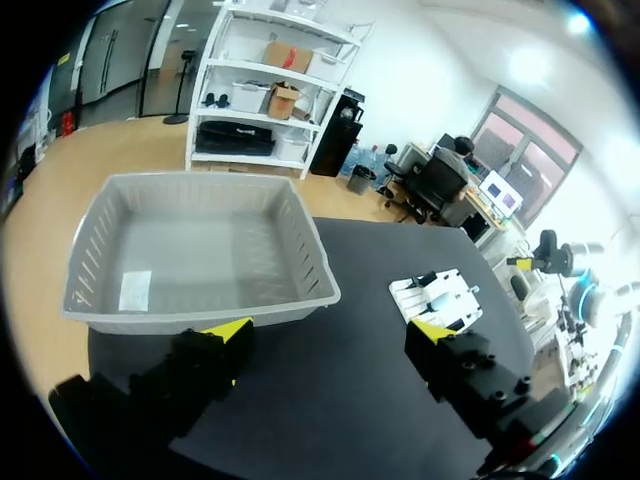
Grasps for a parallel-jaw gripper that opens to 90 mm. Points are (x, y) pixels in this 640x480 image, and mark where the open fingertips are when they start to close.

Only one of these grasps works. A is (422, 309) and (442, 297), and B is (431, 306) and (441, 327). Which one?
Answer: A

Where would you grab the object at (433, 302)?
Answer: [[429, 296], [440, 315]]

